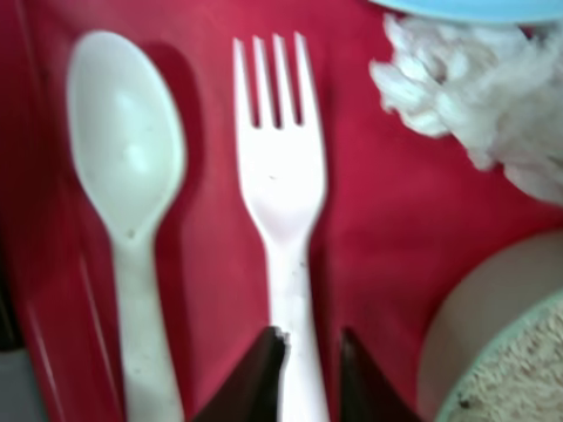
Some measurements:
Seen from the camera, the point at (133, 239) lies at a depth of 116mm.
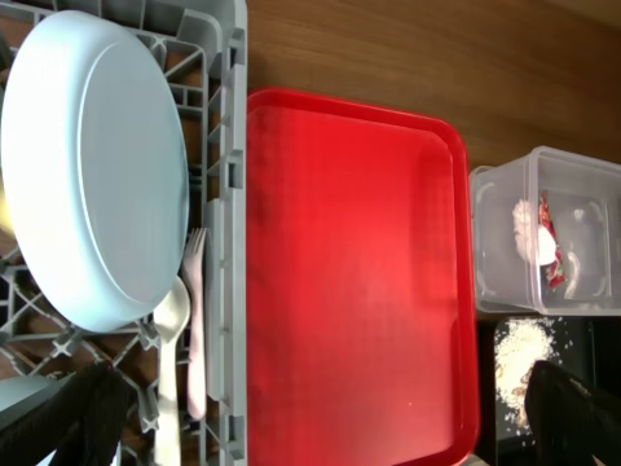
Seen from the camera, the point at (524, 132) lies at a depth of 582mm.
